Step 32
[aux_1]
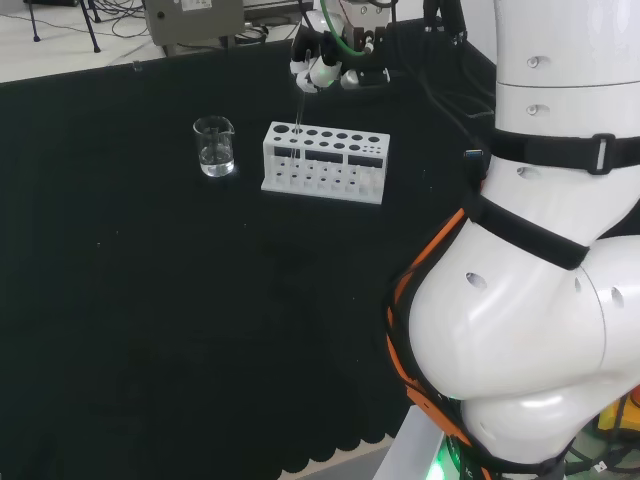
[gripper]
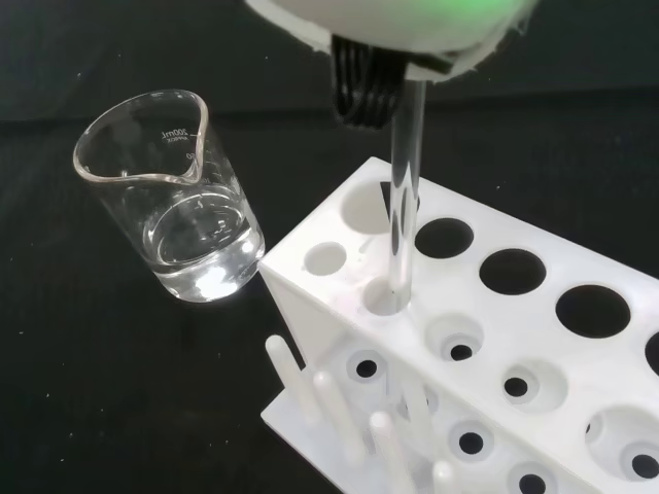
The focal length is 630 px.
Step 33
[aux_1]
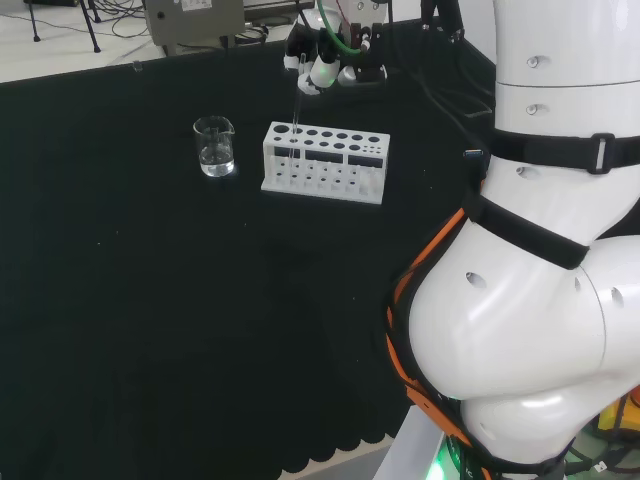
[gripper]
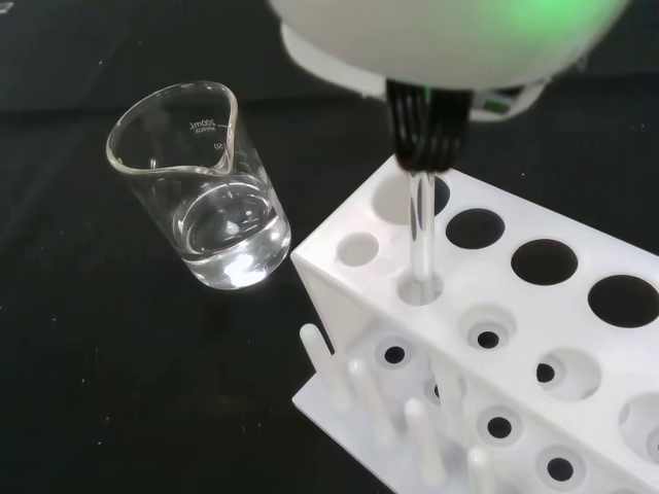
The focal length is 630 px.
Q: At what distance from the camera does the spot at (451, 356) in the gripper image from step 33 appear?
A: ~20.5 cm
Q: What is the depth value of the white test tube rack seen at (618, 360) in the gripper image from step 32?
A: ~18.3 cm
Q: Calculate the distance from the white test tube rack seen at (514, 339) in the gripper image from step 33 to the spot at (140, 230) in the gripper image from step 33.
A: ~28.4 cm
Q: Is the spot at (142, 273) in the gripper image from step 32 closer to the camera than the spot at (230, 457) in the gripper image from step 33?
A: no
